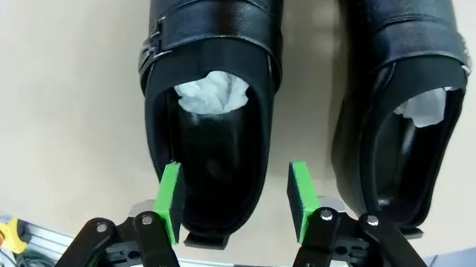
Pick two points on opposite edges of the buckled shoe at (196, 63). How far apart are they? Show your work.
Physical span ~ 7.6 cm
Edges: (139, 61), (281, 66)
Span in pixels = sqrt((281 - 139)**2 + (66 - 61)**2) = 142 px
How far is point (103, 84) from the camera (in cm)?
24.2
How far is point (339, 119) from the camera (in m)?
0.230
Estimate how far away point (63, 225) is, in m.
0.290
